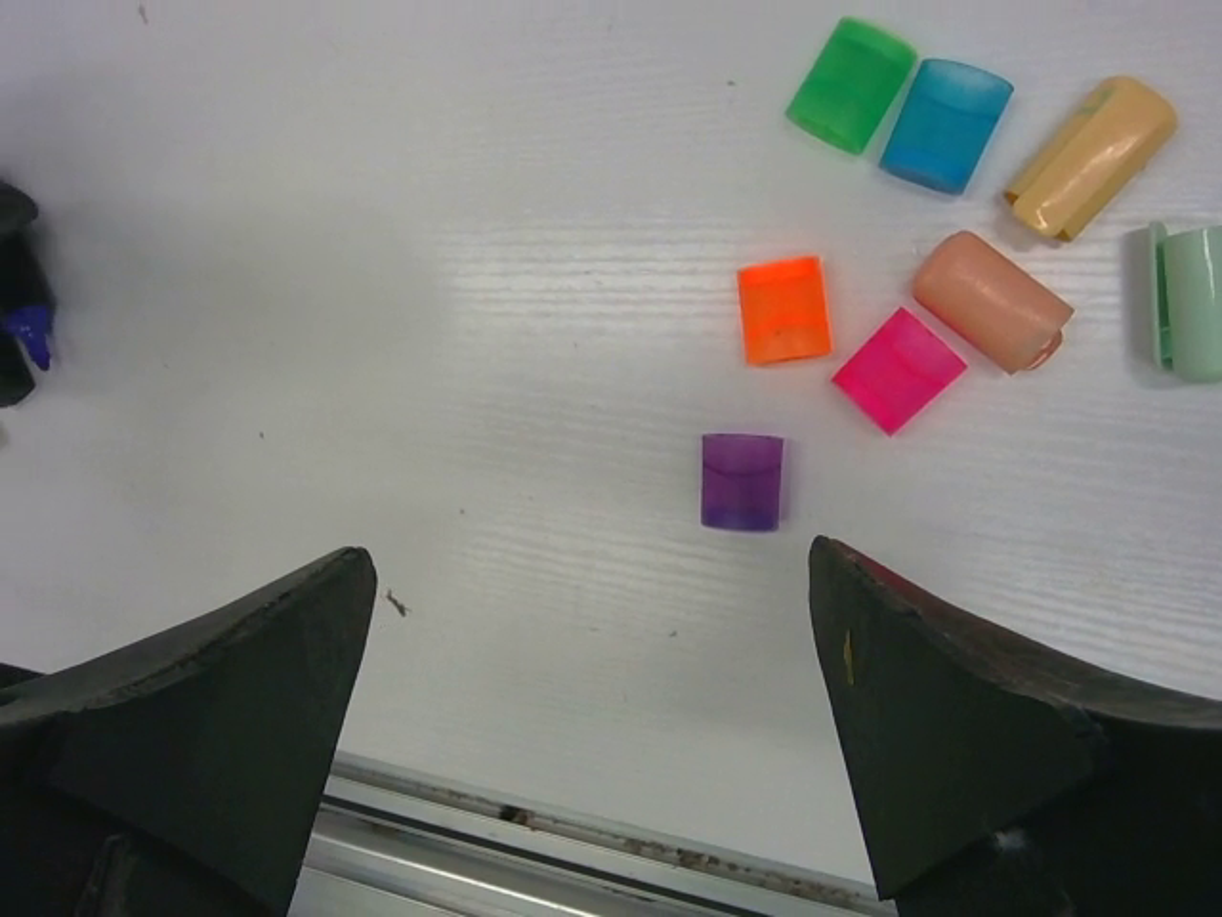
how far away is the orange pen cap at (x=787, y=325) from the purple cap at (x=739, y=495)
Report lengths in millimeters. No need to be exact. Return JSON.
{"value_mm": 55}
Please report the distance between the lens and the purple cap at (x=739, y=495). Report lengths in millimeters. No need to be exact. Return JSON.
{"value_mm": 242}
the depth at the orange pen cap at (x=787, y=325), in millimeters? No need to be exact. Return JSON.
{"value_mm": 232}
